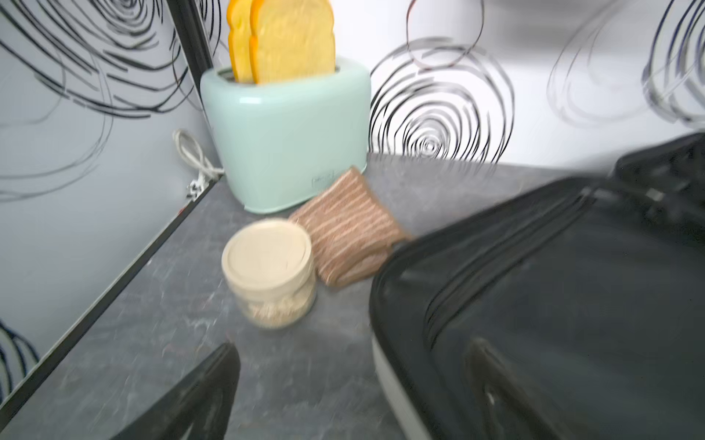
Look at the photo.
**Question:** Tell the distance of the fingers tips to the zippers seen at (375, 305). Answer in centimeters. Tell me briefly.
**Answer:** 7.6 cm.

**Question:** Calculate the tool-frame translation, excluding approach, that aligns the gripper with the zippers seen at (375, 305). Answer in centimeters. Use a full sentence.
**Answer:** Move the gripper 1.7 cm to the right and 3.6 cm down.

